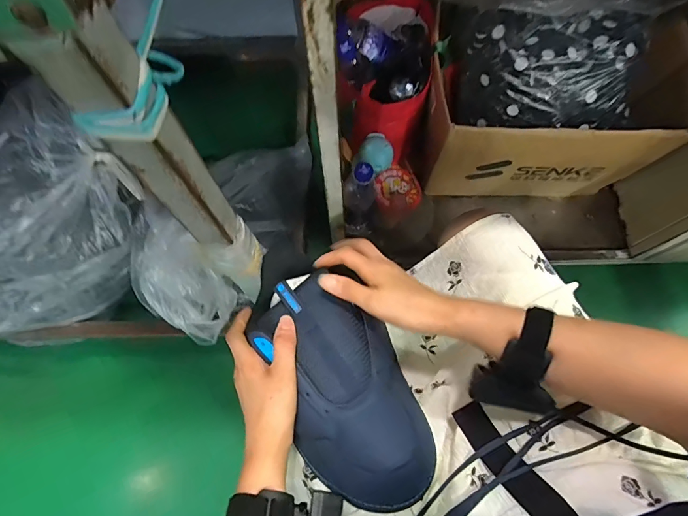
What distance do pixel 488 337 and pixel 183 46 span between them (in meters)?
0.942

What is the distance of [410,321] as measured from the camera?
35.1cm

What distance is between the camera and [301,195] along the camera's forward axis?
87.6cm

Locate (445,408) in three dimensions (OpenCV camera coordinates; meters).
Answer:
(0.112, 0.165, 0.431)

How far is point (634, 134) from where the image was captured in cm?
64.5

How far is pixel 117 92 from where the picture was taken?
17.3 centimetres

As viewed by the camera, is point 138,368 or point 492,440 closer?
point 492,440

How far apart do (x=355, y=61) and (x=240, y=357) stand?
496 millimetres

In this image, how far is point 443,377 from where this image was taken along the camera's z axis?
0.430 metres

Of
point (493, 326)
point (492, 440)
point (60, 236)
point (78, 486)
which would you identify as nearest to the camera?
point (493, 326)

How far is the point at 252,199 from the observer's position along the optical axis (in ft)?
2.513

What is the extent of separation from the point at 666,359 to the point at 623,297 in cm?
97.3

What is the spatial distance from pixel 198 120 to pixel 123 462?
1.047m

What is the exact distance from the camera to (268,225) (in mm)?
770

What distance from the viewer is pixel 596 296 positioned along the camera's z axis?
110.8 centimetres

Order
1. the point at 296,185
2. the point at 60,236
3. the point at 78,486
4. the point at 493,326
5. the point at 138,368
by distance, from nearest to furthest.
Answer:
the point at 493,326
the point at 60,236
the point at 296,185
the point at 138,368
the point at 78,486

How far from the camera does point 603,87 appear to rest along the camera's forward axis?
25.47 inches

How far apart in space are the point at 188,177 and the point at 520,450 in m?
0.389

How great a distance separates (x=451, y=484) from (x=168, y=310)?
55.8cm

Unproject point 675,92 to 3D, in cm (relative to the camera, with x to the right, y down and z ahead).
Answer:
(61.2, -30.6, 72.5)

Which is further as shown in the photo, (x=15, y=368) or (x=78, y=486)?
(x=78, y=486)

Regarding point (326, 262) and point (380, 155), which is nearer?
point (326, 262)

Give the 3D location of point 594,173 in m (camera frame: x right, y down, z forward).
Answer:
(0.482, -0.163, 0.757)
